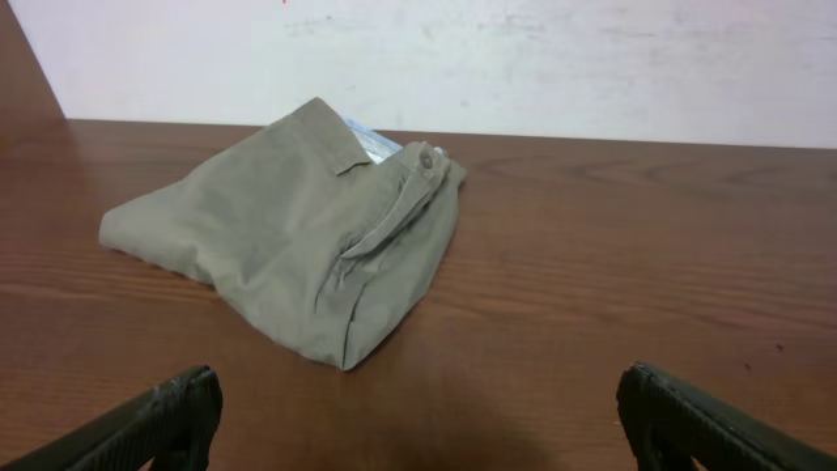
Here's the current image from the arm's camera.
Question: Is the cloth near [309, 228] on the gripper's right or left side?
Answer: Left.

Question: Along the approach axis, how far is the cloth near [309, 228] ahead of the jaws? Report lengths in meters.
Answer: 0.248 m.

